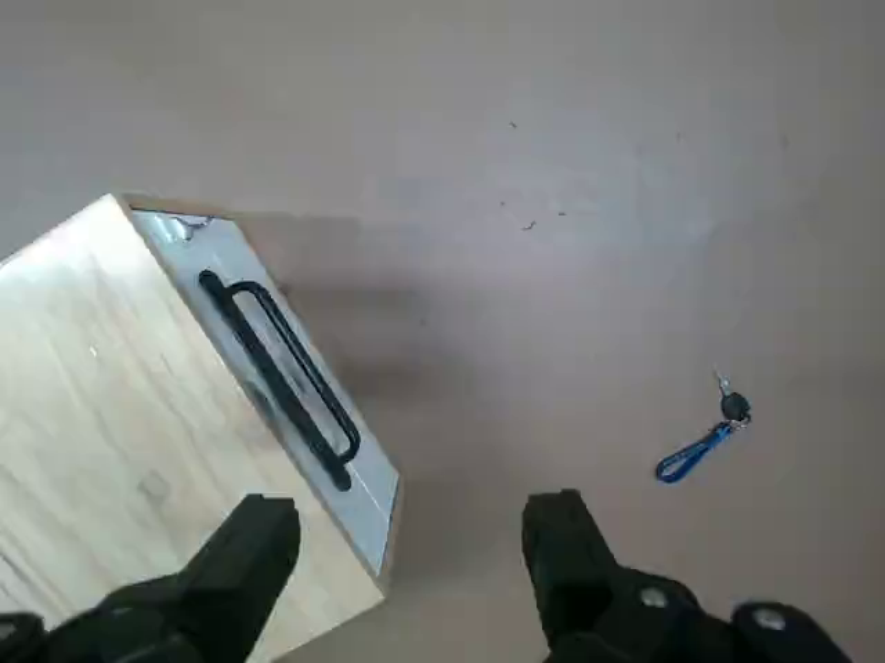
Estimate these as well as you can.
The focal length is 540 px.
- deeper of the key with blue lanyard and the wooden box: the key with blue lanyard
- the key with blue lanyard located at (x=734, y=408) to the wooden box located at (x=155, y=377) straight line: 0.568 meters
